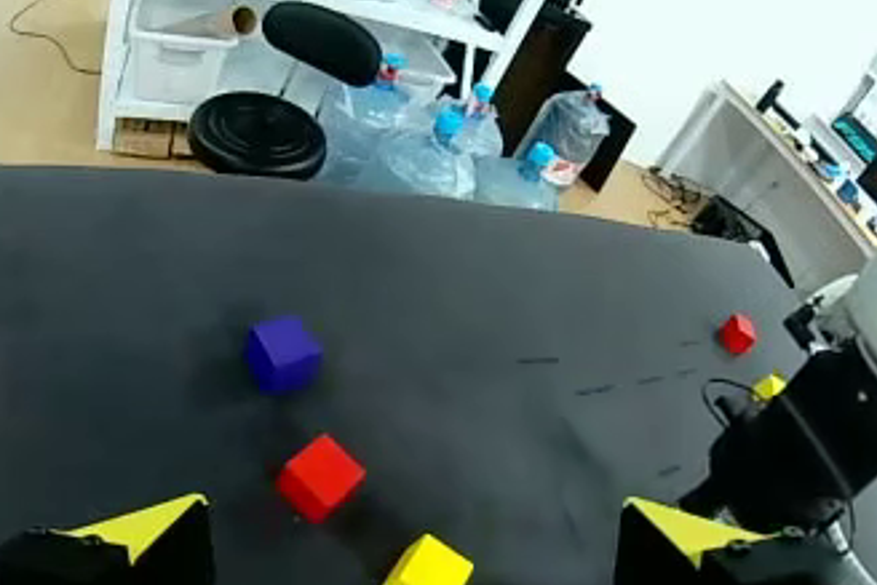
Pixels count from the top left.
Q1. Does the end blue cube at x=284, y=356 span less than 20 mm in width?
(A) Yes (B) No
A1. (B) No

Q2. Using the yellow cube at x=431, y=570 as the anchor, say whether the end blue cube at x=284, y=356 is right or left of it in the image.
(A) left (B) right
A2. (A) left

Q3. Which direction in the image, down or up, should the yellow cube at x=431, y=570 be moved toward the end blue cube at x=284, y=356?
(A) down (B) up
A3. (B) up

